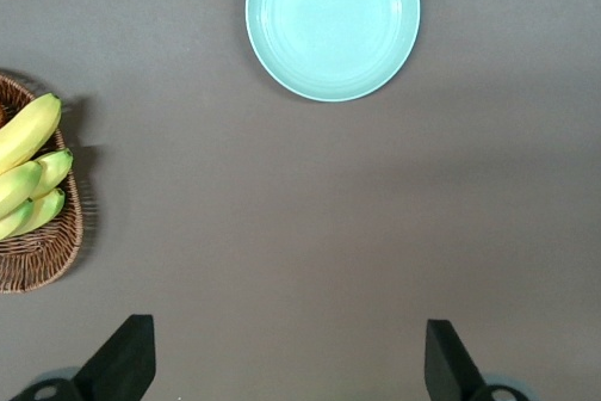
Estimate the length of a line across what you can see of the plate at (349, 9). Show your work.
Physical size ≈ 19.7 cm
Endpoints: (246, 9), (419, 9)
Size in the image = 419 - 246 = 173 px
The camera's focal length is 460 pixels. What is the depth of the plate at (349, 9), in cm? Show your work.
Depth = focal length × physical size / size in the image = 460 × 19.7 / 173 = 52.4 cm
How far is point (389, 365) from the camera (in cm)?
66.3
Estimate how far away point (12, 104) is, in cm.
53.5
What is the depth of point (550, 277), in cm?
64.4
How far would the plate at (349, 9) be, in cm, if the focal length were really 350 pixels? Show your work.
Depth = focal length × physical size / size in the image = 350 × 19.7 / 173 = 39.9 cm
